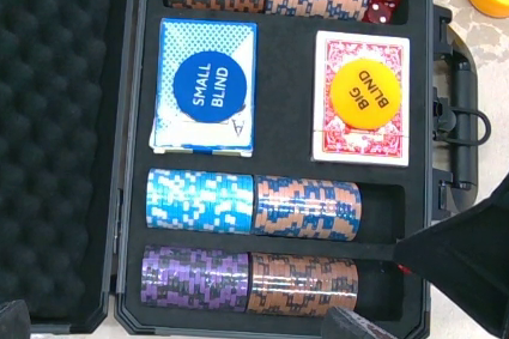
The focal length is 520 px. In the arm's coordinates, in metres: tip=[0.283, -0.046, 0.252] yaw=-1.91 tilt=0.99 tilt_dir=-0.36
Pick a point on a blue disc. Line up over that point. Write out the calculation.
Blue disc: pixel (210, 79)
Going straight down, the gripper lands at: (178, 310)
Gap right in the image ≈ 0.020 m
Gap up in the image ≈ 0.150 m
Image right, in the arm's axes = (cos(yaw), sin(yaw)) = (cos(-1.91), sin(-1.91)) = (-0.333, -0.943)
Image up, in the arm's axes = (-sin(yaw), cos(yaw)) = (0.943, -0.333)
Move = gap right * image right + gap up * image up = 0.020 * (-0.333, -0.943) + 0.150 * (0.943, -0.333) = (0.135, -0.069) m
Target = tip + move = (0.283, -0.046) + (0.135, -0.069) = (0.418, -0.115) m
Length of the move = sqrt(0.135^2 + (-0.069)^2) = 0.152 m
Lined up before moving (within 0.02 m)? 0.152 >= 0.02, so no
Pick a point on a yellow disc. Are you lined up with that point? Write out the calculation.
Yellow disc: pixel (364, 91)
Going straight down, the gripper lands at: (178, 310)
Gap right in the image ≈ 0.125 m
Gap up in the image ≈ 0.146 m
Image right, in the arm's axes = (cos(yaw), sin(yaw)) = (cos(-1.91), sin(-1.91)) = (-0.333, -0.943)
Image up, in the arm's axes = (-sin(yaw), cos(yaw)) = (0.943, -0.333)
Move = gap right * image right + gap up * image up = 0.125 * (-0.333, -0.943) + 0.146 * (0.943, -0.333) = (0.096, -0.166) m
Target = tip + move = (0.283, -0.046) + (0.096, -0.166) = (0.379, -0.212) m
Length of the move = sqrt(0.096^2 + (-0.166)^2) = 0.192 m
Lined up (within 0.02 m)? 0.192 >= 0.02, so no
